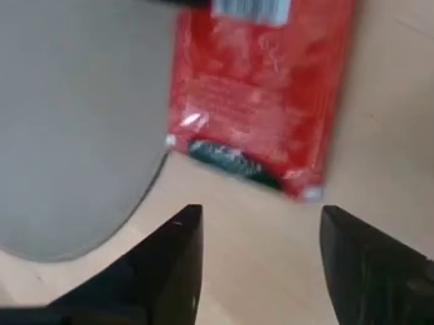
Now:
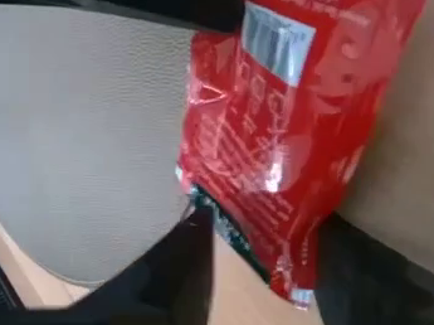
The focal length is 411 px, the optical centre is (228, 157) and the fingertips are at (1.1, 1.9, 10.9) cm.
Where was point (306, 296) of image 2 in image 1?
[317, 194]
